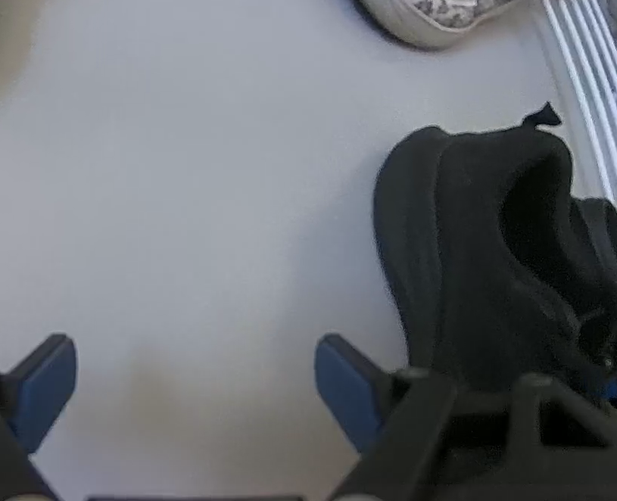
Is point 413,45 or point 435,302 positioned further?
point 413,45

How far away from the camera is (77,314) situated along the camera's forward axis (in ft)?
0.669

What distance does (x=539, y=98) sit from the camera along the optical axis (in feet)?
1.762

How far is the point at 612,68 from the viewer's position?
67.9 cm

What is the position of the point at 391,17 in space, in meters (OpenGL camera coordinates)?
(0.060, 0.153, -0.353)

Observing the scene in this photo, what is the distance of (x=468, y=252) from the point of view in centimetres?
26.2

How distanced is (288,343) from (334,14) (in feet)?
0.717

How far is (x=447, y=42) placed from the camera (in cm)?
40.1

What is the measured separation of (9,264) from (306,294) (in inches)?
5.60

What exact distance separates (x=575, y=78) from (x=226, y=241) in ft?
1.602

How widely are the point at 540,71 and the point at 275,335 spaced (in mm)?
467

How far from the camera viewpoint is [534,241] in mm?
310

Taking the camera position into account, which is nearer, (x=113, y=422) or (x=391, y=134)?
(x=113, y=422)

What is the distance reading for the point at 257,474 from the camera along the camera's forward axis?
239 millimetres

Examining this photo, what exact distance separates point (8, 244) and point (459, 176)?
0.211 meters

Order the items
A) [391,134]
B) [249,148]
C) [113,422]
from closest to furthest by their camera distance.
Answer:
[113,422] < [249,148] < [391,134]

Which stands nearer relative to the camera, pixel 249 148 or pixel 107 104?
pixel 107 104

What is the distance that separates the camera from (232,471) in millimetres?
232

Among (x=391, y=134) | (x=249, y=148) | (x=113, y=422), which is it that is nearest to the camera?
(x=113, y=422)

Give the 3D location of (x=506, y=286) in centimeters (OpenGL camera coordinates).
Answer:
(9.1, -1.7, -24.6)

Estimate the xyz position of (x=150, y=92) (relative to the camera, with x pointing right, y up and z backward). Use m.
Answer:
(-0.073, 0.073, -0.247)

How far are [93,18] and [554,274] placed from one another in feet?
0.926

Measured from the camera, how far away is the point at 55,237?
205 mm
